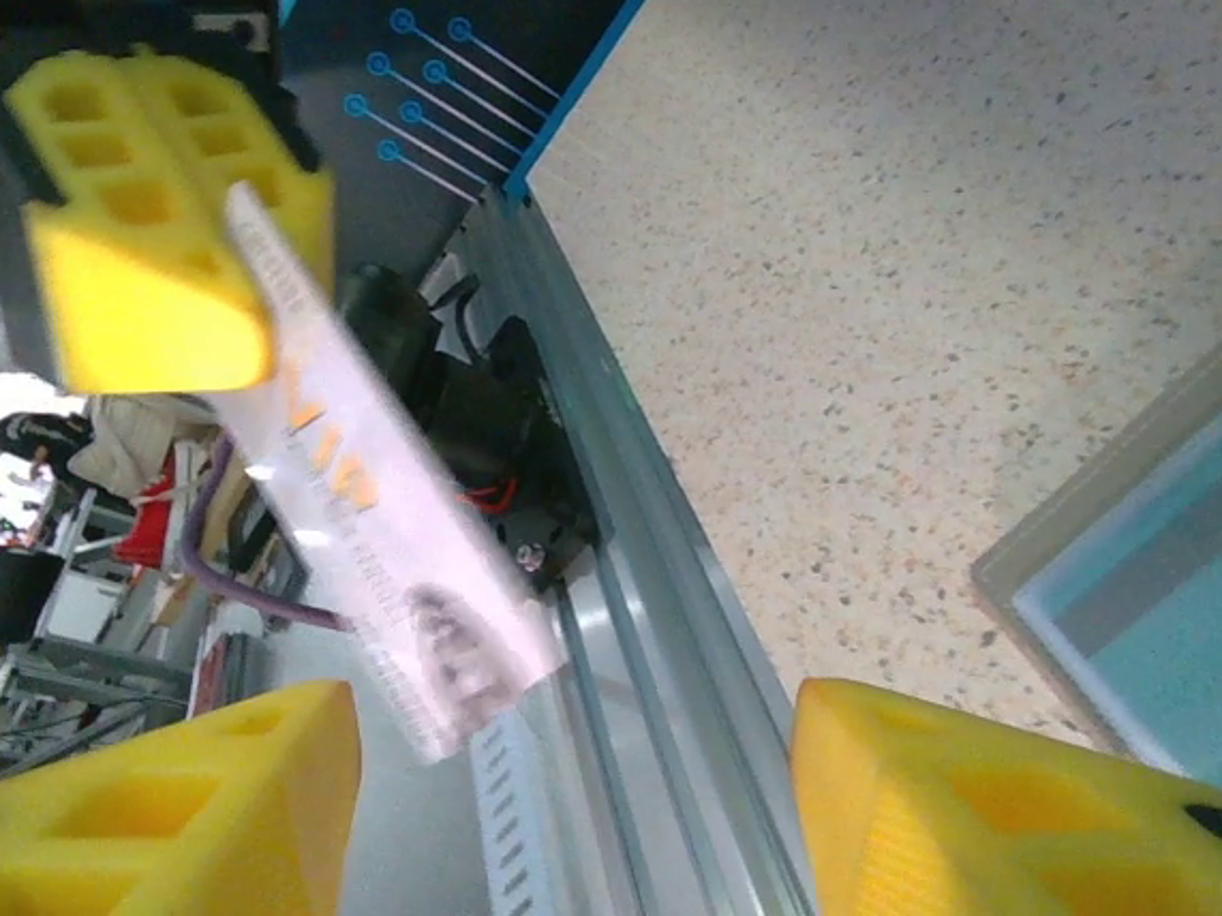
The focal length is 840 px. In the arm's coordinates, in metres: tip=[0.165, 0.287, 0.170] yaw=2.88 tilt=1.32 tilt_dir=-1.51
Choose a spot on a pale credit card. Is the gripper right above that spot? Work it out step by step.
Pale credit card: pixel (388, 553)
Spot straight below the gripper: (1193, 899)
Gap right in the image ≈ -0.029 m
Gap up in the image ≈ 0.032 m
Image right, in the arm's axes = (cos(yaw), sin(yaw)) = (cos(2.88), sin(2.88)) = (-0.966, 0.259)
Image up, in the arm's axes = (-sin(yaw), cos(yaw)) = (-0.259, -0.966)
Move = gap right * image right + gap up * image up = -0.029 * (-0.966, 0.259) + 0.032 * (-0.259, -0.966) = (0.020, -0.038) m
Target = tip + move = (0.165, 0.287) + (0.020, -0.038) = (0.185, 0.249) m
Distance to move = sqrt(0.020^2 + (-0.038)^2) = 0.043 m
Lined up (within 0.02 m)? 0.043 >= 0.02, so no
